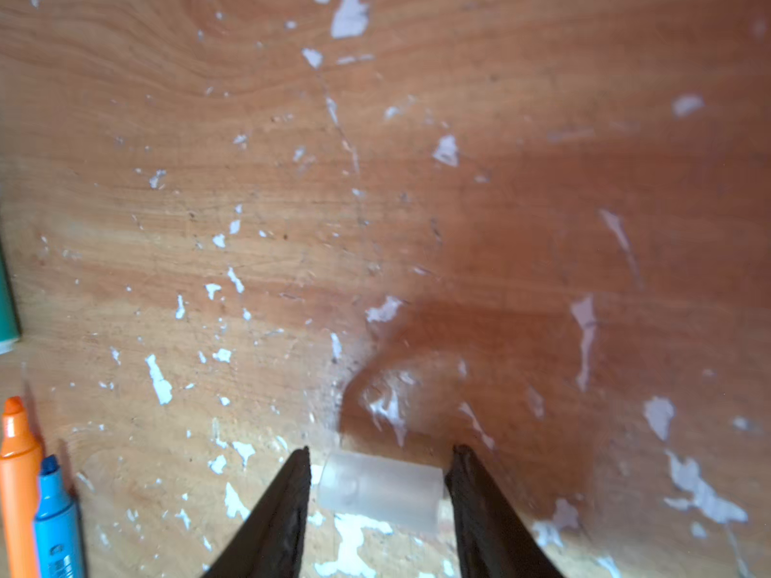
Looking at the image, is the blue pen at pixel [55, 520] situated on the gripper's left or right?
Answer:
left
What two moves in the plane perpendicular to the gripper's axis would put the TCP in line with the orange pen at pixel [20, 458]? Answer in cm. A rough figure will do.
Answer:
left: 17 cm, down: 6 cm
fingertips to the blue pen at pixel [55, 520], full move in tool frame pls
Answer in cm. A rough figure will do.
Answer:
left: 16 cm, down: 8 cm, forward: 3 cm
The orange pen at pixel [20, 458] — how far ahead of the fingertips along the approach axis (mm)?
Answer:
45 mm
